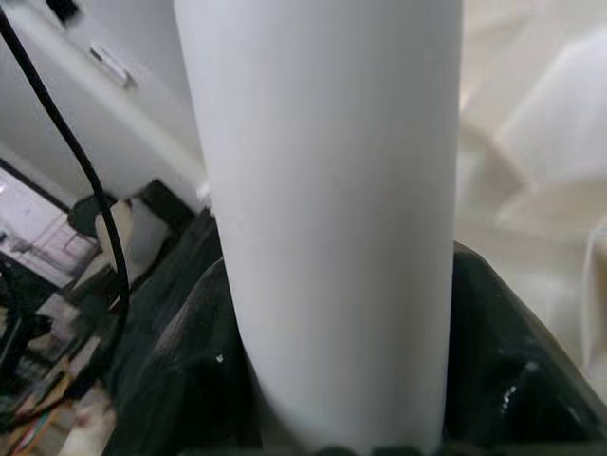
camera range to the spot at pixel (355, 63) (meters) = 0.05
Euclidean distance the spot at pixel (392, 180) to the spot at pixel (212, 283) (meters) = 0.04
depth reading for the spot at pixel (209, 294) (meters) = 0.07
distance from the spot at pixel (355, 63) to the spot at pixel (209, 294) (meters) = 0.04
the spot at pixel (385, 386) observed depth (meters) = 0.06
